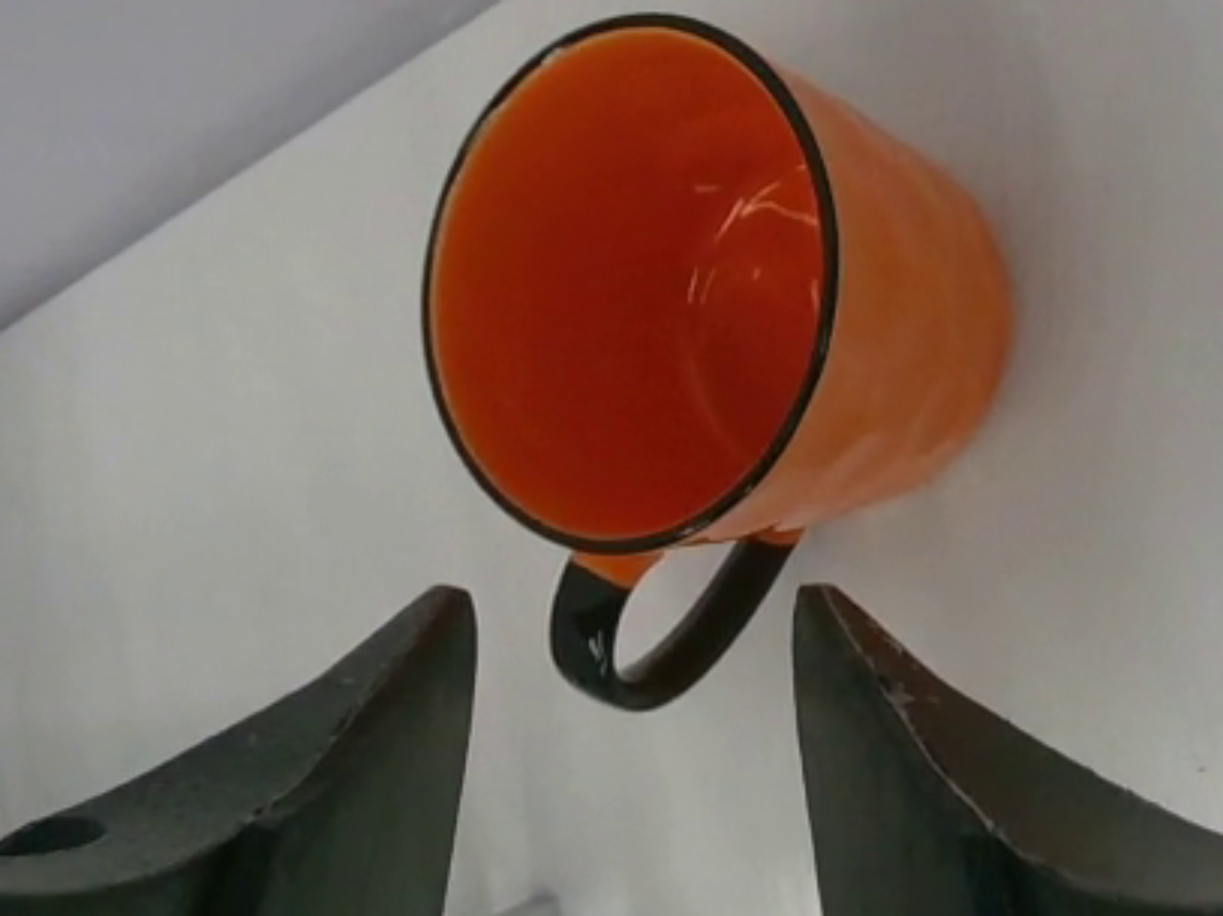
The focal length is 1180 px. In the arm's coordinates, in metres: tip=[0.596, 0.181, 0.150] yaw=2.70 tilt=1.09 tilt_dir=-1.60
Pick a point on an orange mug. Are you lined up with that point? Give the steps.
Orange mug: at (716, 316)
Spot straight below the gripper: (980, 578)
Error right in the picture ~ -0.055 m
Error up in the picture ~ 0.057 m
Picture right, in the arm's axes = (cos(yaw), sin(yaw)) = (cos(2.70), sin(2.70)) = (-0.904, 0.427)
Picture up, in the arm's axes = (-sin(yaw), cos(yaw)) = (-0.427, -0.904)
Move = error right * picture right + error up * picture up = -0.055 * (-0.904, 0.427) + 0.057 * (-0.427, -0.904) = (0.025, -0.075) m
New position = tip + move = (0.596, 0.181) + (0.025, -0.075) = (0.621, 0.106) m
Distance to move = sqrt(0.025**2 + (-0.075)**2) = 0.079 m
Lined up (within 0.02 m)? 0.079 >= 0.02, so no
